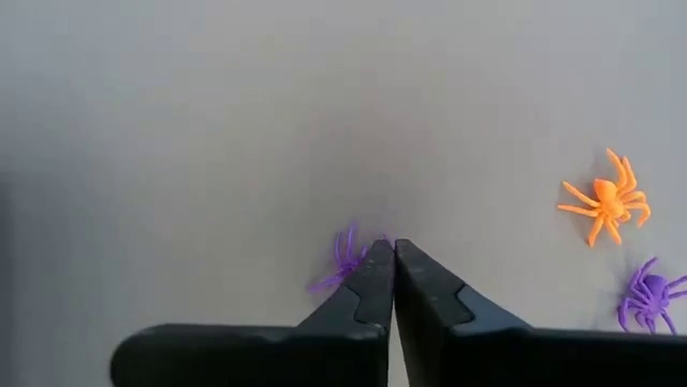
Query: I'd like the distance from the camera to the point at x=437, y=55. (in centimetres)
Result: Approximately 10.4 cm.
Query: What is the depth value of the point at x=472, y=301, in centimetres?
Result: Approximately 6.7 cm.
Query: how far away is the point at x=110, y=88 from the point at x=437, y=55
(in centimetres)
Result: Approximately 9.3 cm.
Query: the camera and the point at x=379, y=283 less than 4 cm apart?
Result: No.
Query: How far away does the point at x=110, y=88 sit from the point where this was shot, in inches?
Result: Approximately 3.6 in.
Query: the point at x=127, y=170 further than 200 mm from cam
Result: No.
